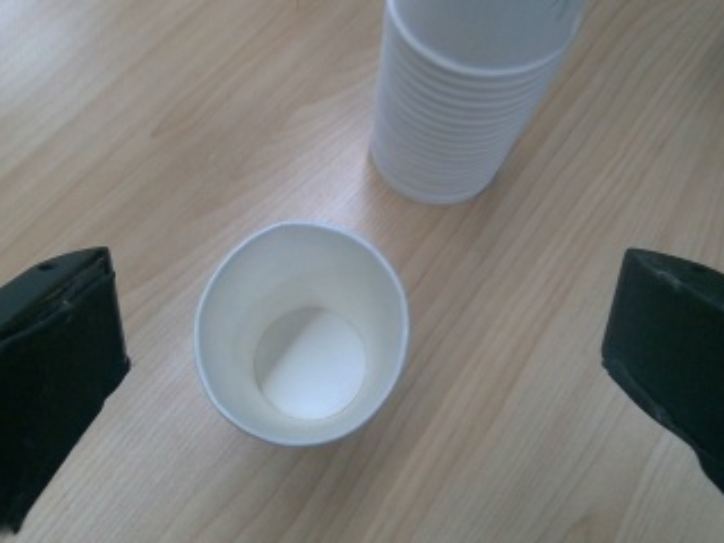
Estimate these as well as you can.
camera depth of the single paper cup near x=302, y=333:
237 millimetres
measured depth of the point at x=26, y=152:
263 millimetres
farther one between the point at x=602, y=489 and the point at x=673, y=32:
the point at x=673, y=32
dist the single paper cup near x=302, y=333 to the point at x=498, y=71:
141 millimetres
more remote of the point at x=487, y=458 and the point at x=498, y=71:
the point at x=487, y=458
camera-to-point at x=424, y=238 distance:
258 millimetres
